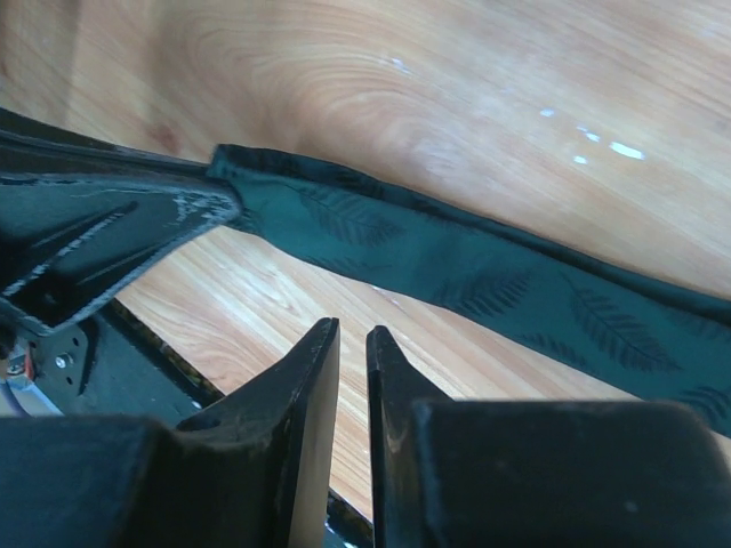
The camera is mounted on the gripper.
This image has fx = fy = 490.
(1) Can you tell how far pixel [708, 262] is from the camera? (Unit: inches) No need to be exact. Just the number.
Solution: 6
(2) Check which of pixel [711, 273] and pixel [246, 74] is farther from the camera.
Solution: pixel [246, 74]
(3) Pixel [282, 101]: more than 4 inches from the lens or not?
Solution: Yes.
